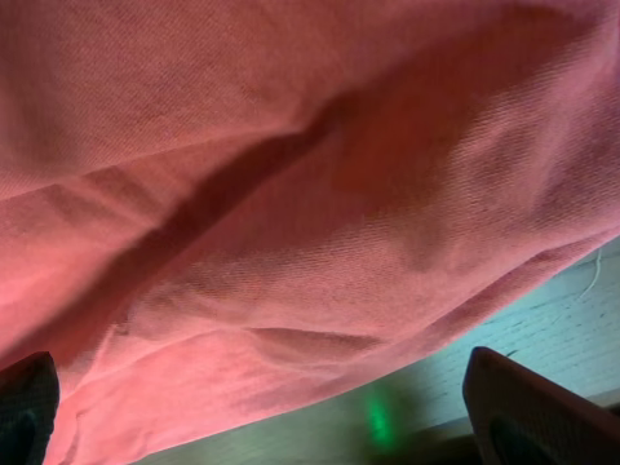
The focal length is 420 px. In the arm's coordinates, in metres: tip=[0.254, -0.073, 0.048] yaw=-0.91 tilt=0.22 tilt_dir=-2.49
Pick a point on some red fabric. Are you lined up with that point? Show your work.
Red fabric: pixel (216, 195)
Spot straight below the gripper: (257, 286)
Error right in the picture ≈ -0.014 m
Error up in the picture ≈ 0.012 m
Picture right, in the arm's axes = (cos(yaw), sin(yaw)) = (cos(-0.91), sin(-0.91)) = (0.614, -0.790)
Picture up, in the arm's axes = (-sin(yaw), cos(yaw)) = (0.790, 0.614)
Move = error right · picture right + error up · picture up = -0.014 · (0.614, -0.790) + 0.012 · (0.790, 0.614) = (0.001, 0.018) m
Goal = tip + move = (0.254, -0.073) + (0.001, 0.018) = (0.255, -0.055) m
Distance to move = √(0.001² + 0.018²) = 0.018 m
Lined up (within 0.02 m)? 0.018 < 0.02, so yes
